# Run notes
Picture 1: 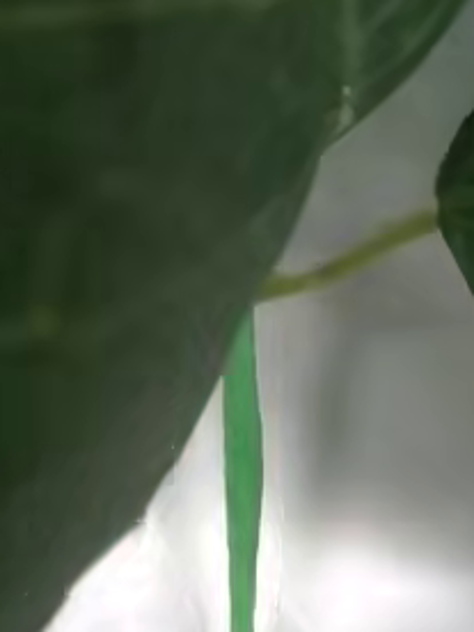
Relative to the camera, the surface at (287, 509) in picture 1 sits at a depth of 0.115 m.
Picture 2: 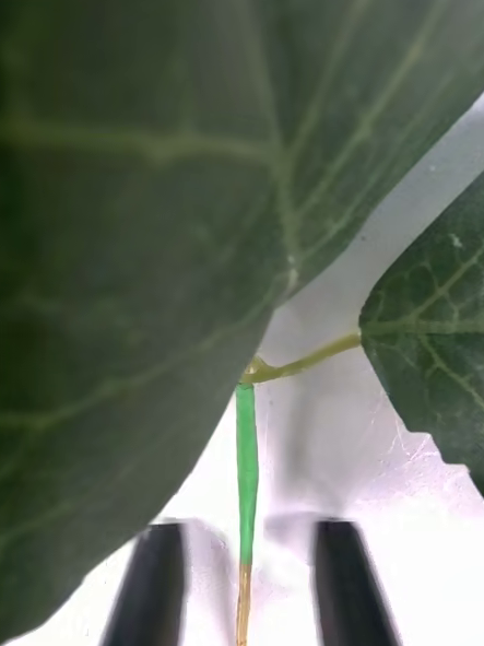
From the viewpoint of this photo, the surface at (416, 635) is 0.106 m away.
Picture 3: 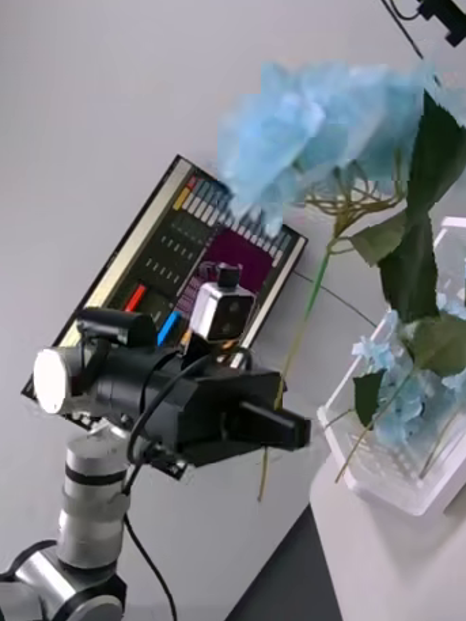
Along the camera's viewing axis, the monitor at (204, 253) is 2.113 m out.
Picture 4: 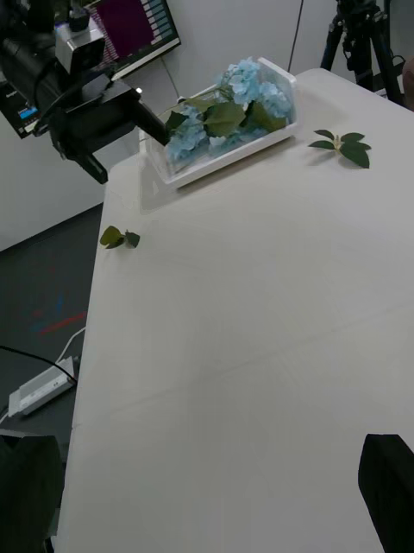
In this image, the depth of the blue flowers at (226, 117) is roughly 0.785 m.
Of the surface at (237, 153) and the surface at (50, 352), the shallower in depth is the surface at (237, 153).
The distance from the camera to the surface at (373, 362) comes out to 0.375 m.
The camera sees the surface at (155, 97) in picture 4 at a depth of 2.275 m.
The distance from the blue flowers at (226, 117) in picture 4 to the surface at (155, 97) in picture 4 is 1.753 m.
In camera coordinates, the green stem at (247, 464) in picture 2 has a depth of 0.097 m.
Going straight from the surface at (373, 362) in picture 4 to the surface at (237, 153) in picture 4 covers 0.547 m.
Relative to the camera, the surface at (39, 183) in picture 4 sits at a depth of 2.577 m.
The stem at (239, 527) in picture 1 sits 0.117 m from the camera.
